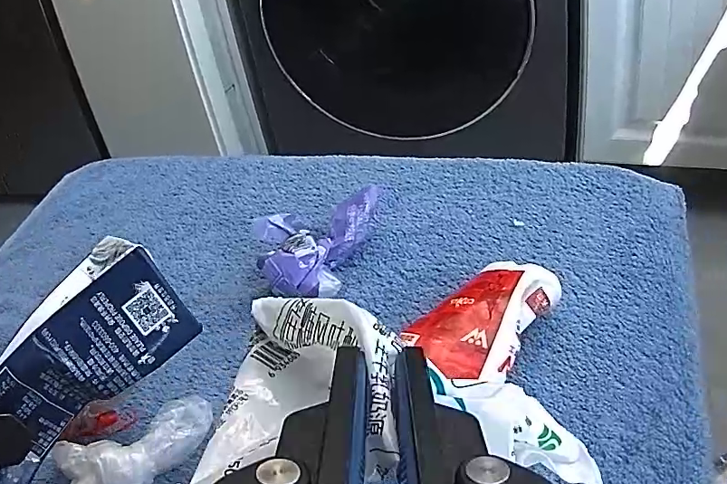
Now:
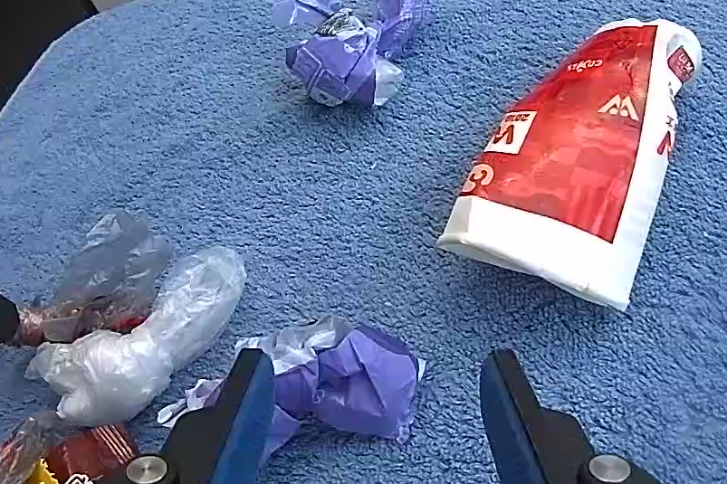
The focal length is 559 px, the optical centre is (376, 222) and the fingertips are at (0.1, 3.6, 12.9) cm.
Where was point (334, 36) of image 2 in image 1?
[292, 253]
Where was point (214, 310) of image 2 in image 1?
[188, 439]
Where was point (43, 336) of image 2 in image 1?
[60, 435]
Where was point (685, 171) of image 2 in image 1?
[532, 378]
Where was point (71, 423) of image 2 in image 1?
out of view
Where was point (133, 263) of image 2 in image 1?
[129, 393]
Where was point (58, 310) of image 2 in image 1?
[77, 419]
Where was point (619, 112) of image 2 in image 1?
[475, 342]
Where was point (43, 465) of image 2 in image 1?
out of view
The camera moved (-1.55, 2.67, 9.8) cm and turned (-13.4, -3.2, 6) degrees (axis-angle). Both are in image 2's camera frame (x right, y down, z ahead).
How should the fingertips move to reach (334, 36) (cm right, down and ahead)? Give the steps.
In image 1: (292, 253)
Lens distortion: too large to triangulate
Estimated depth ≈ 23.5 cm
Right of the camera ≈ -1.8 cm
Down from the camera ≈ -8.1 cm
Offset = (right, down, depth) - fingertips = (-1.8, -8.1, 23.5) - (0.1, 3.6, 12.9) = (-1.9, -11.7, 10.6) cm
Would the fingertips close on that exact spot? no
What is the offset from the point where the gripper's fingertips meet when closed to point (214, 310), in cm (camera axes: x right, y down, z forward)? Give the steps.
In image 1: (188, 439)
Lens distortion: too large to triangulate
Estimated depth ≈ 19.6 cm
Right of the camera ≈ -5.9 cm
Down from the camera ≈ 3.2 cm
Offset = (right, down, depth) - fingertips = (-5.9, 3.2, 19.6) - (0.1, 3.6, 12.9) = (-6.0, -0.4, 6.7) cm
Would the fingertips close on that exact spot? no
